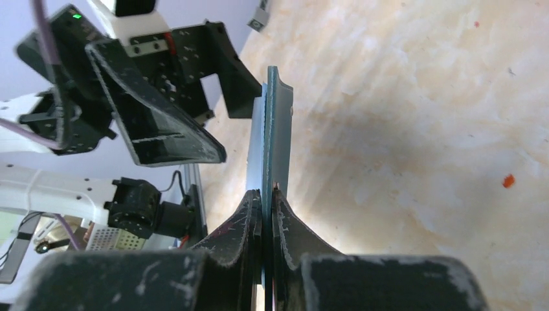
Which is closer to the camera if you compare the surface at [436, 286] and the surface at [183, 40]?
The surface at [436, 286]

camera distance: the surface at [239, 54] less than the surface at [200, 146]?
Nope

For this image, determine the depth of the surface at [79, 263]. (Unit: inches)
About 1.3 inches

